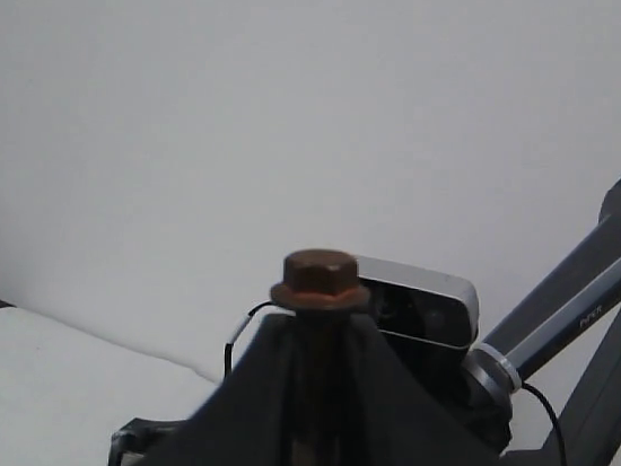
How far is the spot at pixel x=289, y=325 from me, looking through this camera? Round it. 4 inches
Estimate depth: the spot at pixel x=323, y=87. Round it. 24 inches
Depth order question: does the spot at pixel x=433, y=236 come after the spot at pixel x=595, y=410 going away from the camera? yep
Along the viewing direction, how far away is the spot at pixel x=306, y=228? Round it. 26 inches
